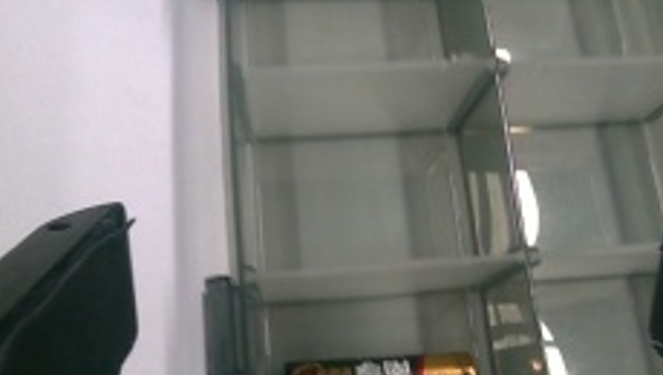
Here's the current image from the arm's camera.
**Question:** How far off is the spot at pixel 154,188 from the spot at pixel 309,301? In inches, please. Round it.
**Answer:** 2

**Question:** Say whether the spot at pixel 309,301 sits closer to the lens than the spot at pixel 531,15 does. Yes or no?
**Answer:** Yes.

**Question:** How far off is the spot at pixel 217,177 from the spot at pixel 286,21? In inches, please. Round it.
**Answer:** 2

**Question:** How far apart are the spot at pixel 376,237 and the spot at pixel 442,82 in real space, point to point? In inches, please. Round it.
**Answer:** 2

